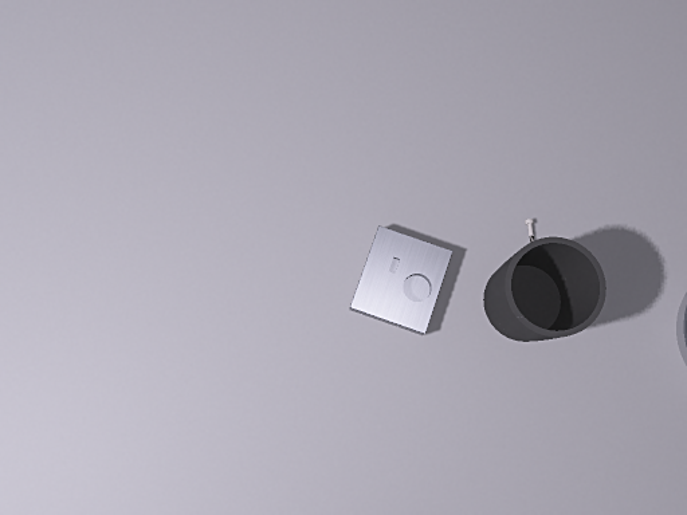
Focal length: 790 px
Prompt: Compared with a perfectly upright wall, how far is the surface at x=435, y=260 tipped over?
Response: 90 degrees

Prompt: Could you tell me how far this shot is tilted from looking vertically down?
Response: 9 degrees

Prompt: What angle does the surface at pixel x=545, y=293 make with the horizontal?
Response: 0 degrees

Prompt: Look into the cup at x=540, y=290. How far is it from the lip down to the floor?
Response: 3.9 inches

